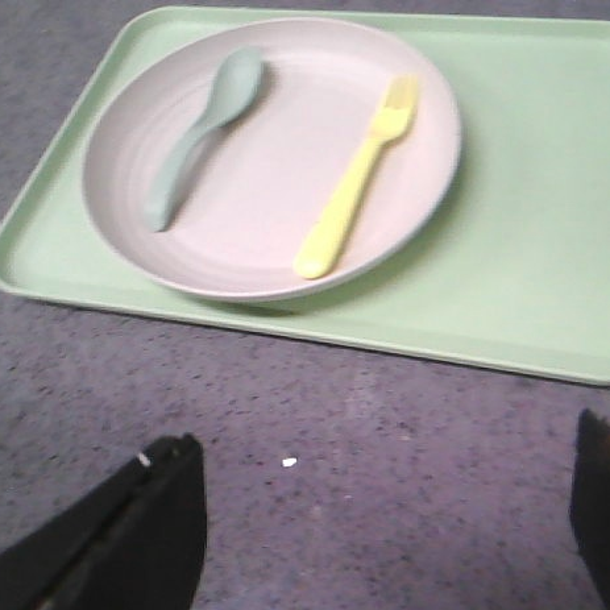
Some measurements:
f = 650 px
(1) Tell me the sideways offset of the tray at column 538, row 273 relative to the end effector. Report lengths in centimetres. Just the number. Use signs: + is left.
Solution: -8.3
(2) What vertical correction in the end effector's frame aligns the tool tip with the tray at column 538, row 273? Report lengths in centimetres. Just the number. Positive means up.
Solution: -3.5
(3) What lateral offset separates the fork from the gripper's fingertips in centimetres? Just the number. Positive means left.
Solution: 3.2
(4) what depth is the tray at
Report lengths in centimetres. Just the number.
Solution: 34.1
